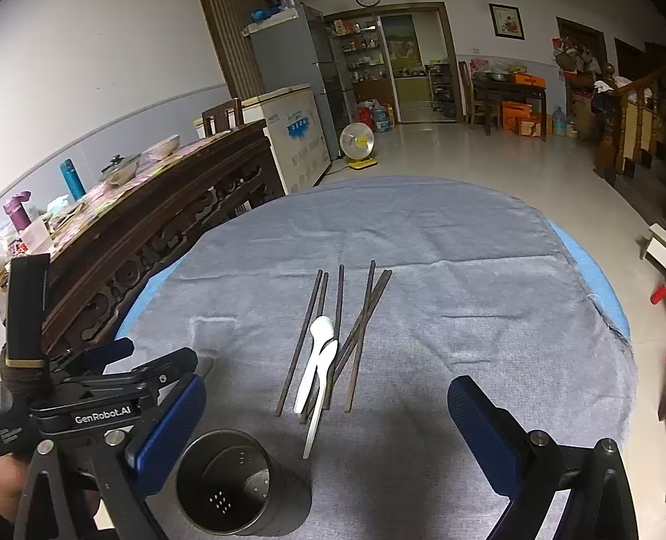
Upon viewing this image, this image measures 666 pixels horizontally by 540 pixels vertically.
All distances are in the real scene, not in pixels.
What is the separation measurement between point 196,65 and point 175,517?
102.82 inches

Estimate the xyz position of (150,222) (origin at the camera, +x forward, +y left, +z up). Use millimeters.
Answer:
(556, 407, 114)

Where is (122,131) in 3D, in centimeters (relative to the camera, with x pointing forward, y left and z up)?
(123.2, 122.6, 85.3)

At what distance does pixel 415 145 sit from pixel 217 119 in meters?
2.39

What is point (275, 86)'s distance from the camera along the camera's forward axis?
2.49 metres

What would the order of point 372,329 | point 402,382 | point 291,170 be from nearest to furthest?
point 402,382, point 372,329, point 291,170

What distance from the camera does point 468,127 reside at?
3.46 metres

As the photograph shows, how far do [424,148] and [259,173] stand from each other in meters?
2.50

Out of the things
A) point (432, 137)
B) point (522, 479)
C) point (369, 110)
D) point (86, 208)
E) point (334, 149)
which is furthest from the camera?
point (369, 110)

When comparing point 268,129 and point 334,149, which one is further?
point 334,149

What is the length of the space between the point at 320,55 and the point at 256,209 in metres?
2.60

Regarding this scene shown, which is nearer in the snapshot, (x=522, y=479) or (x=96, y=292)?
(x=522, y=479)

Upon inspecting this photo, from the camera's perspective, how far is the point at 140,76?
4.108 ft

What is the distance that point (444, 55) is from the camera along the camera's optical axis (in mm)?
3484

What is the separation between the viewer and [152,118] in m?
1.43

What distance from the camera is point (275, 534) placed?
158 mm

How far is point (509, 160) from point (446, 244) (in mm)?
2616

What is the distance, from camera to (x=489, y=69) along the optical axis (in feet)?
9.47

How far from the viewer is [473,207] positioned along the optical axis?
1.744 feet

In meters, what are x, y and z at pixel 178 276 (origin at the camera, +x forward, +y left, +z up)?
(0.556, 0.327, -0.009)

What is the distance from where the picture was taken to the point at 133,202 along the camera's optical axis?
50.2cm

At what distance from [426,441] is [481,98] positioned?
4.41 m

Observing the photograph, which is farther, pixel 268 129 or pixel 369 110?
pixel 369 110
